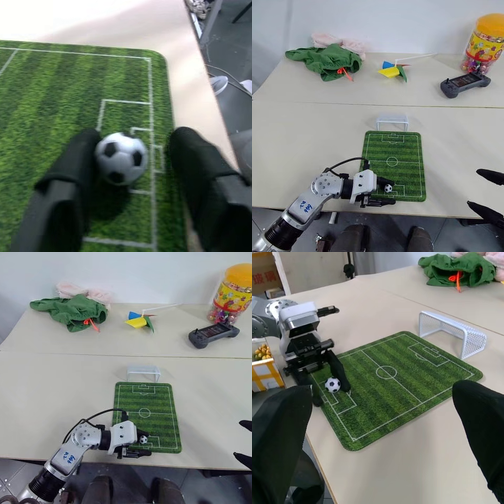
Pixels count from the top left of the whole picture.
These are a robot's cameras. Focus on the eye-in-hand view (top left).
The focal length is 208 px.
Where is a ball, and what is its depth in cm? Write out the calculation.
Pixel: (120, 158)
Opposite edges: (120, 132), (122, 185)
Size in pixels = √((122 - 120)² + (185 - 132)²) = 53 px
Actual size ≈ 2.4 cm
Distance = focal length · actual size / size in pixels = 208 · 2.4 / 53 = 9.4 cm
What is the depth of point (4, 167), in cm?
10.2
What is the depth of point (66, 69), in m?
0.153
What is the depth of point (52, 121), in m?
0.121
